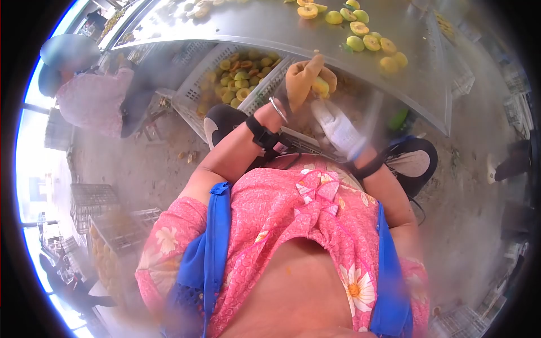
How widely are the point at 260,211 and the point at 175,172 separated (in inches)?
36.61

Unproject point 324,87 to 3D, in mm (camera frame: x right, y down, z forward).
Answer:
(90, -159, 305)

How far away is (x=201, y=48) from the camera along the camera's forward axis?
79.2 centimetres

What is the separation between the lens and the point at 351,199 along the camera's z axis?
251 mm

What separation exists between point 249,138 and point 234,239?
20.8cm

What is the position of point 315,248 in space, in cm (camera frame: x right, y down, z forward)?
(4.1, 9.0, 17.6)

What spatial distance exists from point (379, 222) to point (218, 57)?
890 millimetres

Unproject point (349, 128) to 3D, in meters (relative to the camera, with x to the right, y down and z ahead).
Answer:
(0.134, -0.076, 0.304)

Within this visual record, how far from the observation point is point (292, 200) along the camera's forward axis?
21.8 centimetres

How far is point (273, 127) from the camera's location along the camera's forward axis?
1.095ft

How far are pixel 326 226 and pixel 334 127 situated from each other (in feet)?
0.602

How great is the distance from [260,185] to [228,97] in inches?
22.35

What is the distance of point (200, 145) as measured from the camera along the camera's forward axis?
0.889 m

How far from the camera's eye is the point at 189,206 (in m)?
0.195

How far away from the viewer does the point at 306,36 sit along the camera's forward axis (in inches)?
17.51

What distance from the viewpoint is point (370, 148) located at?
849 mm

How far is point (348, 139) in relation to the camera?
305mm
